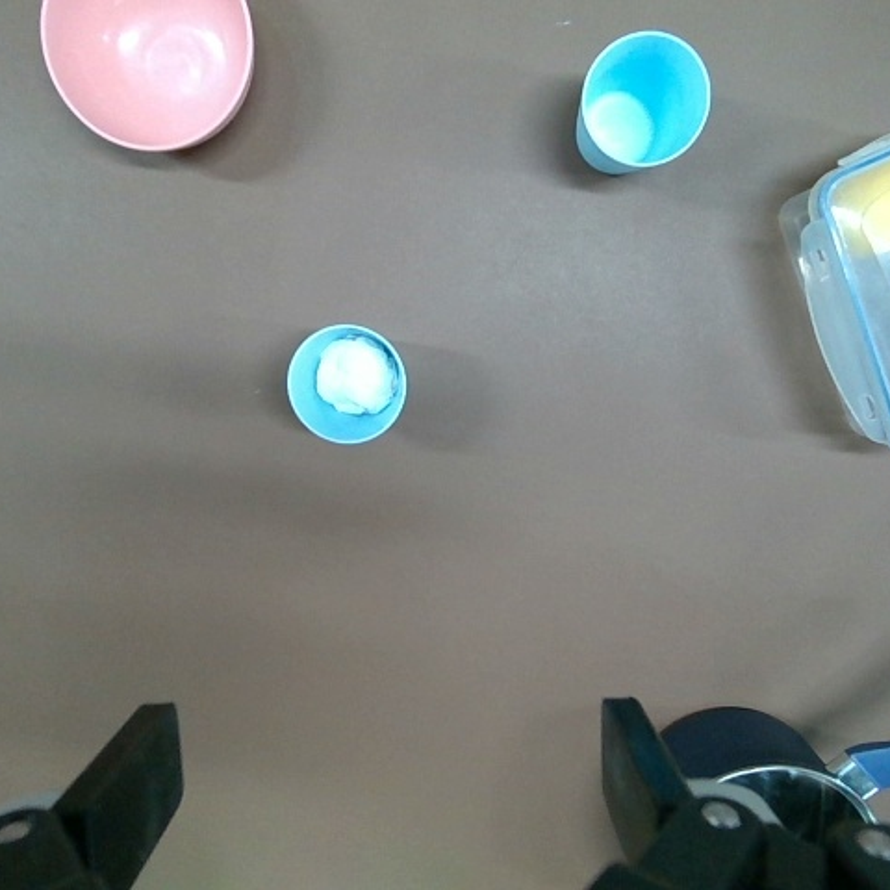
Prompt: How wide should I open the fingers to get around the blue cup @ (338, 427)? Give it in centimeters.
Response: Approximately 8.4 centimetres.

